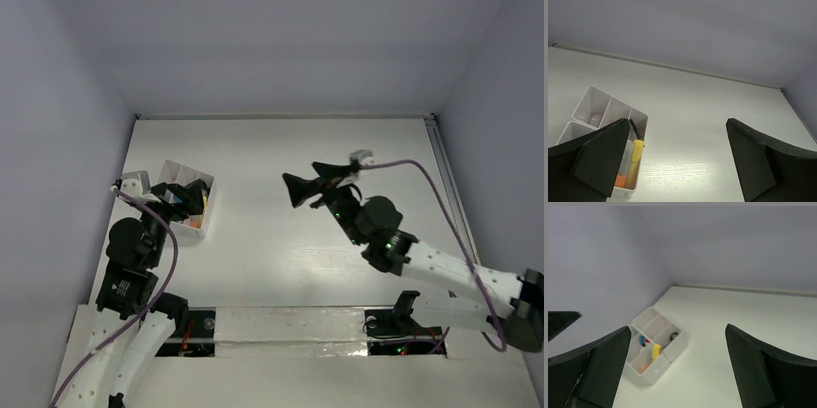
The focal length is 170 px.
the white box @ (669, 360) L/R of the gripper: left
forward gap from fingertips along the gripper's axis to the white box @ (669, 360) (cm): 13.4
